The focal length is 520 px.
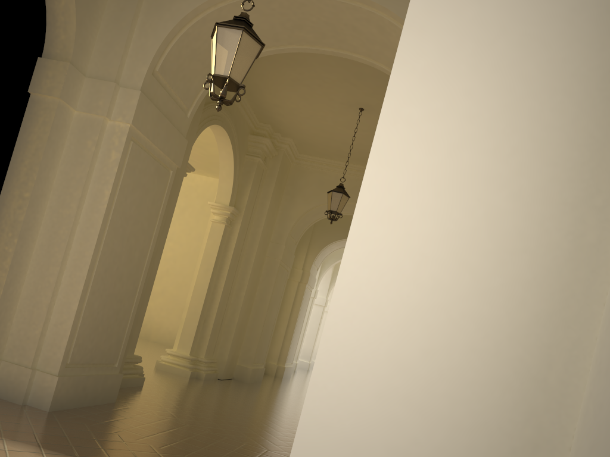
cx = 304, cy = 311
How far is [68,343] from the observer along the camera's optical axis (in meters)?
6.25

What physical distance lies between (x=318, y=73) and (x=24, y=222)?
6.39 m

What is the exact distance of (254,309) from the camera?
48.1 feet

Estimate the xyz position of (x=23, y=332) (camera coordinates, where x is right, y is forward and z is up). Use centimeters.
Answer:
(-335, 621, -25)

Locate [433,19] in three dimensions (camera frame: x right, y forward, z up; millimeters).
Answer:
(293, 1186, 664)

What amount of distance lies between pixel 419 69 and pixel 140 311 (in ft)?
28.6

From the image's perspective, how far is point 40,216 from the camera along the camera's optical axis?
20.5 ft

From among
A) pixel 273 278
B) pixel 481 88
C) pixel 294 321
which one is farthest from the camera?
pixel 294 321

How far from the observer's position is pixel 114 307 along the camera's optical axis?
702cm

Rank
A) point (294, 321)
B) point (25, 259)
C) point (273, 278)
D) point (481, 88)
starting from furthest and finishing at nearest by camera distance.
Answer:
point (294, 321), point (273, 278), point (25, 259), point (481, 88)

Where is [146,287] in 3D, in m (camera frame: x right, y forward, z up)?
(-2.82, 9.27, 0.44)

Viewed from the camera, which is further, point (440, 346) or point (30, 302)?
point (30, 302)

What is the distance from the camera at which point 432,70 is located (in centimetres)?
117

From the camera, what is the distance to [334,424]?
3.73 feet

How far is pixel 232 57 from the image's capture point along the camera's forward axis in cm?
434

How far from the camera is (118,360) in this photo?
7477 mm

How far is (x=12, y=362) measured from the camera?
619cm

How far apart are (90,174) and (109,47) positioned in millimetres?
1582

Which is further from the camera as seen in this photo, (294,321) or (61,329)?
(294,321)

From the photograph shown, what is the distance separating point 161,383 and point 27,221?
5.03 metres

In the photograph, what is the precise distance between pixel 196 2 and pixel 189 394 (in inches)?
258

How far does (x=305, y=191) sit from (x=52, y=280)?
9560 millimetres

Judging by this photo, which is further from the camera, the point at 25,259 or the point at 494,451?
the point at 25,259
